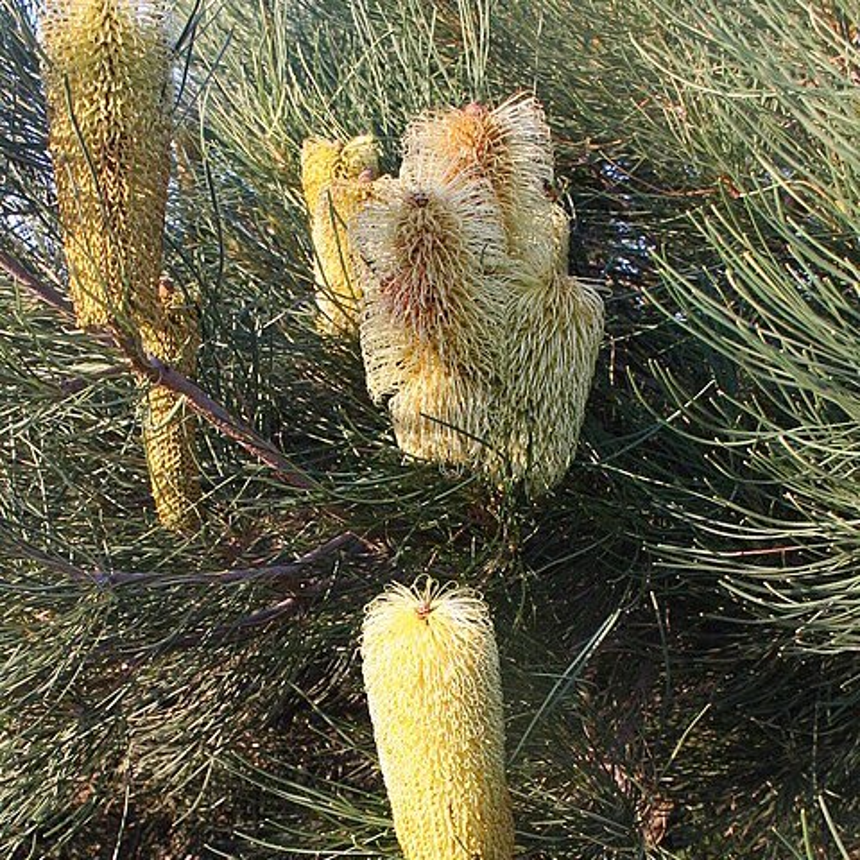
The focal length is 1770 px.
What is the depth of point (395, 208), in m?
0.848
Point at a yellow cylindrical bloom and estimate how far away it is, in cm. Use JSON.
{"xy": [543, 371], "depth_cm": 87.6}
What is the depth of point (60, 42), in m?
0.761
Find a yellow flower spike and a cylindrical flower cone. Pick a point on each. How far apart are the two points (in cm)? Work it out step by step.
Yellow flower spike: at (172, 414), depth ≈ 92.3 cm
Cylindrical flower cone: at (434, 310), depth ≈ 85.2 cm
Difference in the image plane ≈ 14.5 cm
Depth difference = 92.3 - 85.2 = 7.1 cm
Total distance = sqrt(difference in the image plane^2 + depth difference^2) = sqrt(14.5^2 + 7.1^2) = 16.1 cm
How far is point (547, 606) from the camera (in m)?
1.164
